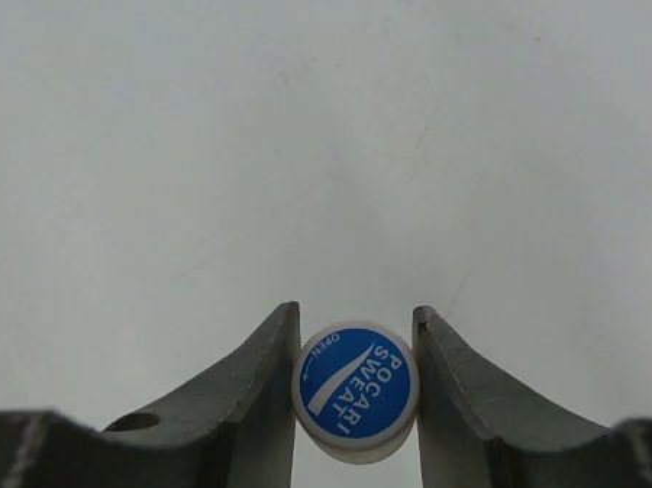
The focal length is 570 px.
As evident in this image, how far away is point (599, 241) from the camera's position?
0.892 feet

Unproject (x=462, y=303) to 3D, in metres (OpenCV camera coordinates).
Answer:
(0.071, 0.031, 0.288)

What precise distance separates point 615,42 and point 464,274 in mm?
143

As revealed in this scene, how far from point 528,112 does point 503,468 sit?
0.271m

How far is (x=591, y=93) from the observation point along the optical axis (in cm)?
28.4

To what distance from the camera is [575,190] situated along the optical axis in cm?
27.9

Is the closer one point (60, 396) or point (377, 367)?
point (377, 367)

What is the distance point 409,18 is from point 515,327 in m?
0.183

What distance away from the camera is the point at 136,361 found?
343mm

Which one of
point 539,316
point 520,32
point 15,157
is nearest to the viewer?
point 539,316

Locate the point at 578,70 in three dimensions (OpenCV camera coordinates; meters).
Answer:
(0.132, -0.091, 0.288)

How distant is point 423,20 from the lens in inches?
12.59

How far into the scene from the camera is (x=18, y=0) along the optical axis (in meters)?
0.419

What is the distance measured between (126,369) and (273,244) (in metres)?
0.118

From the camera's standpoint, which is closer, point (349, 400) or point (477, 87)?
point (349, 400)

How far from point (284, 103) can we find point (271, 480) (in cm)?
27.1

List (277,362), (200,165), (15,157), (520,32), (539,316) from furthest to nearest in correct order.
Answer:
(15,157)
(200,165)
(520,32)
(539,316)
(277,362)

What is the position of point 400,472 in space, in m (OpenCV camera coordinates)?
(0.038, 0.117, 0.285)

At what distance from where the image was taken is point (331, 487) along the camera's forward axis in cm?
29.5

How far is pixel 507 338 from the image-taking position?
0.913ft

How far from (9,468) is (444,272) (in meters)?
0.272

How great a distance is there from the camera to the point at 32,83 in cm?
40.3

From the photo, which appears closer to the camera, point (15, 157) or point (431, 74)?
point (431, 74)
